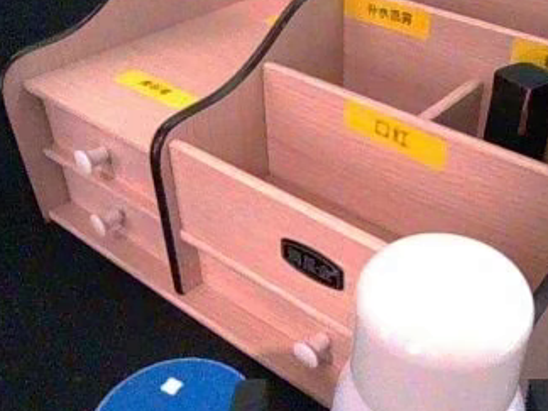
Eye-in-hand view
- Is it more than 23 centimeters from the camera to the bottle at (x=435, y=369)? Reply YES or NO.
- NO
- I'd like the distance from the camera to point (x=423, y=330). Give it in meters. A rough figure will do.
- It's 0.12 meters away.
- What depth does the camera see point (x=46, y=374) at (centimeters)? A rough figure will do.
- Looks like 30 centimeters.
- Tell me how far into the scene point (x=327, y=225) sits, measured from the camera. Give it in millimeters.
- About 232 millimeters.
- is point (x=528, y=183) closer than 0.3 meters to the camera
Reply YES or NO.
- YES
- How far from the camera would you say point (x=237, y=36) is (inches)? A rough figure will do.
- 15 inches.
